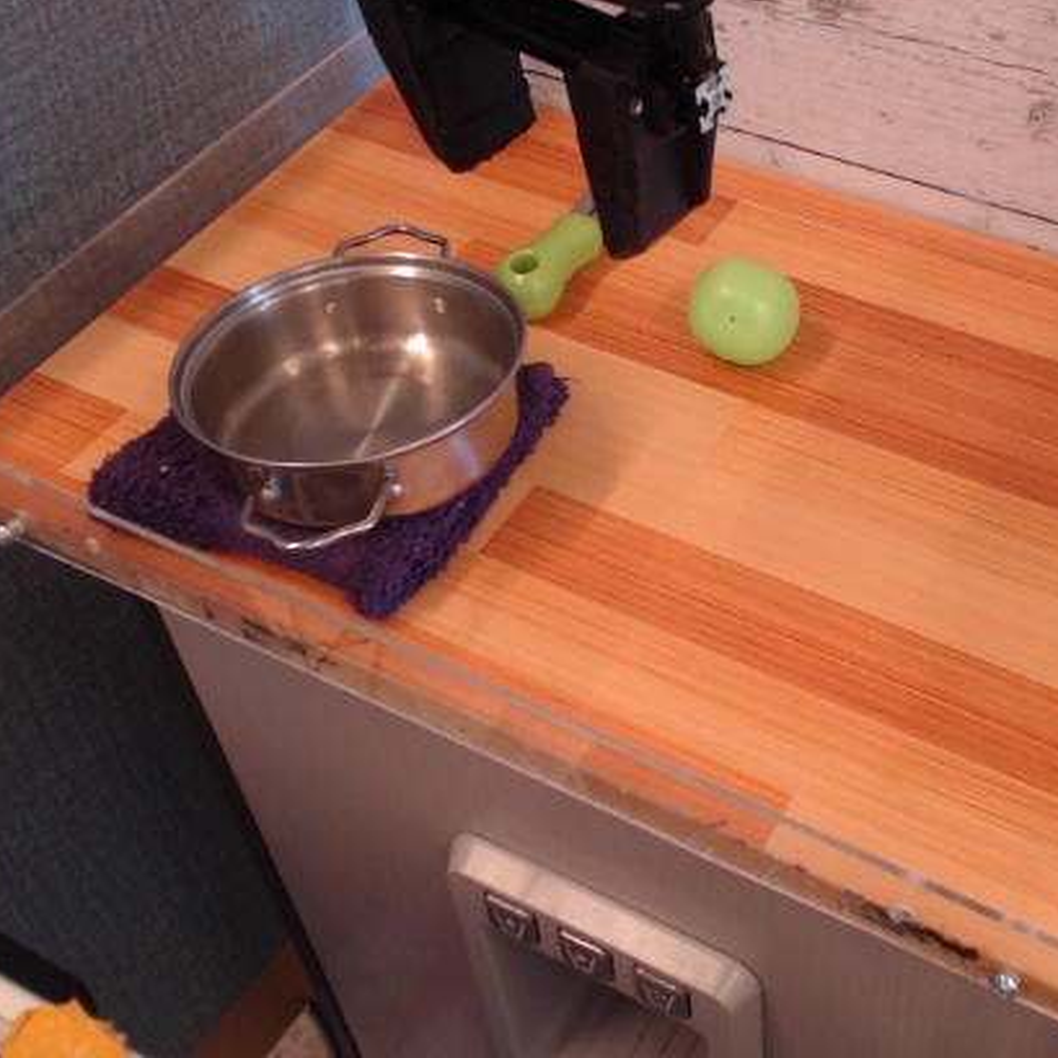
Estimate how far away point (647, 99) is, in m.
0.295
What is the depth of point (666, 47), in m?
0.292
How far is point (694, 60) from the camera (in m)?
0.287
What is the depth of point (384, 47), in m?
0.336
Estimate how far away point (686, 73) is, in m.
0.289
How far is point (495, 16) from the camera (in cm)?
31.6
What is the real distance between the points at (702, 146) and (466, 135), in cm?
6.3
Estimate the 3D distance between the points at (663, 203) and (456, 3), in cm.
5.9
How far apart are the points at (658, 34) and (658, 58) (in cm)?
0.5
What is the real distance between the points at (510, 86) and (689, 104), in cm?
8.3
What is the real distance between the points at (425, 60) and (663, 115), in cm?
6.8
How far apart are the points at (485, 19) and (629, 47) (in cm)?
4.6
